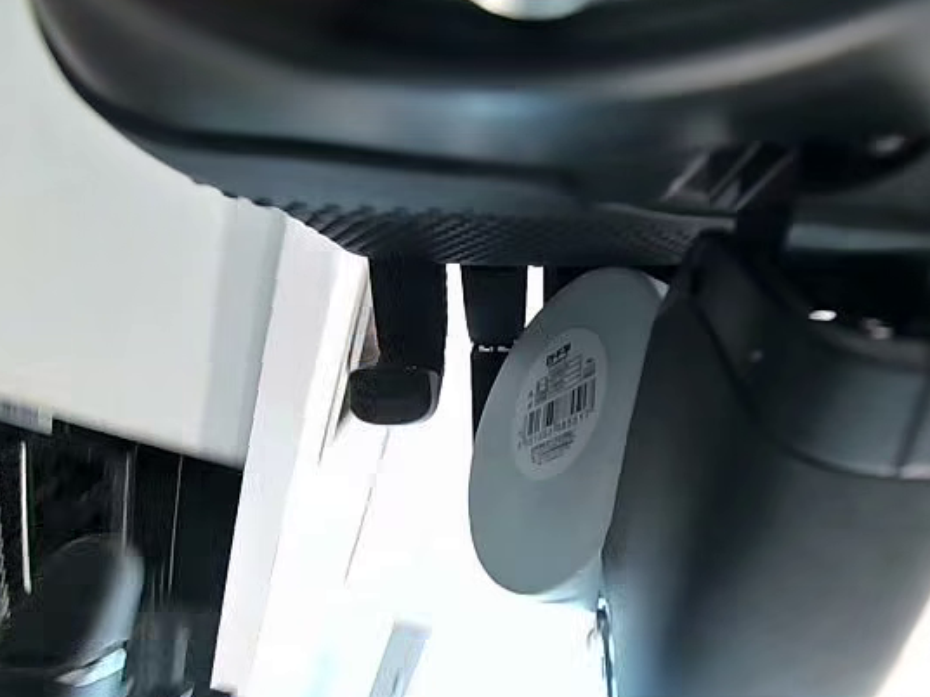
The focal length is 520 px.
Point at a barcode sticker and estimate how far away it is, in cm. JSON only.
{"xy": [557, 429], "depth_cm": 9.7}
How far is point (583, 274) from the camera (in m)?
0.10
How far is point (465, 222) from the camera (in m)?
0.08
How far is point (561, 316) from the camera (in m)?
0.11
